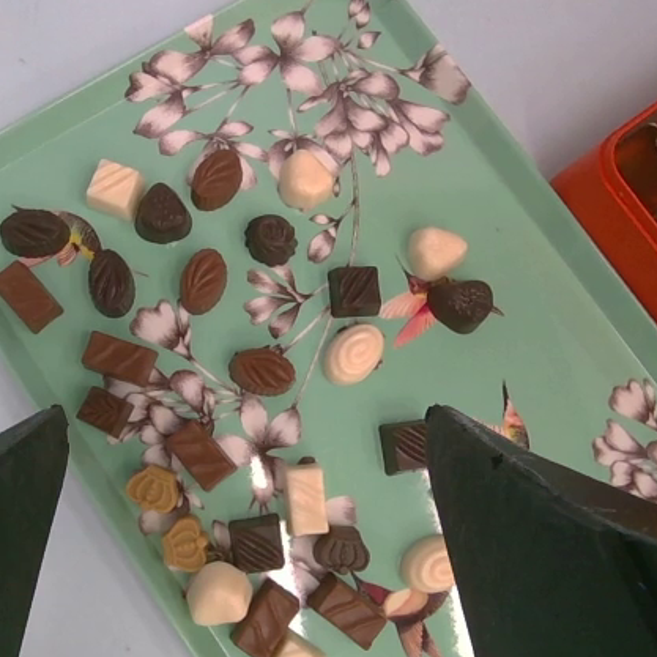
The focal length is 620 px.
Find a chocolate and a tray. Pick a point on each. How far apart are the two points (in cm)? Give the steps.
Chocolate: pixel (16, 281), depth ≈ 32.1 cm
Tray: pixel (597, 386), depth ≈ 34.9 cm
Difference across the image ≈ 32.6 cm
Depth difference = 34.9 - 32.1 = 2.8 cm
Distance = √(difference across the image² + depth difference²) = √(32.6² + 2.8²) = 32.7 cm
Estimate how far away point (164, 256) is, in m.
0.340
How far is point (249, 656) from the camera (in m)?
0.297
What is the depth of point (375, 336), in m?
0.332
